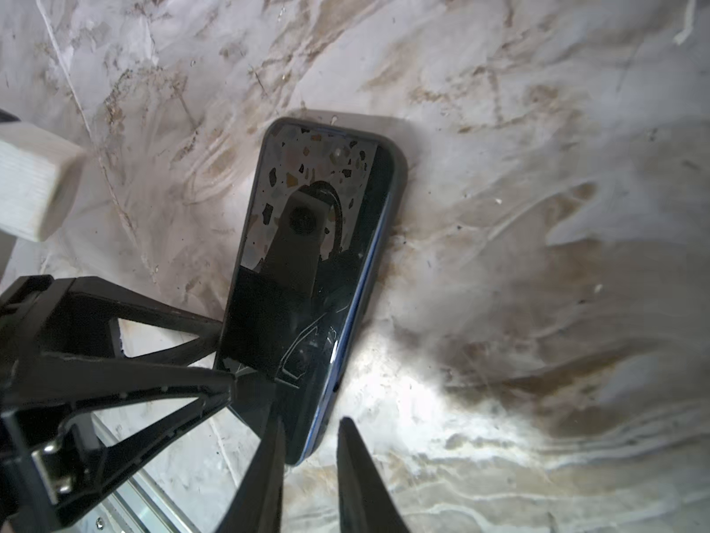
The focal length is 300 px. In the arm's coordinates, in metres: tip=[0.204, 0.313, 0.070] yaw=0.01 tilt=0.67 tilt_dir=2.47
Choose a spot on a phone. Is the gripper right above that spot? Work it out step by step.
Phone: pixel (330, 174)
Going straight down, the gripper lands at: (367, 373)
Gap right in the image ≈ -0.011 m
Gap up in the image ≈ 0.084 m
Image right, in the arm's axes = (cos(yaw), sin(yaw)) = (cos(0.01), sin(0.01)) = (1.000, 0.010)
Image up, in the arm's axes = (-sin(yaw), cos(yaw)) = (-0.010, 1.000)
Move = gap right × image right + gap up × image up = -0.011 × (1.000, 0.010) + 0.084 × (-0.010, 1.000) = (-0.012, 0.084) m
Goal = tip + move = (0.204, 0.313) + (-0.012, 0.084) = (0.192, 0.397) m
Distance to move = √((-0.012)² + 0.084²) = 0.085 m
Lined up (within 0.02 m)? 0.085 ≥ 0.02, so no
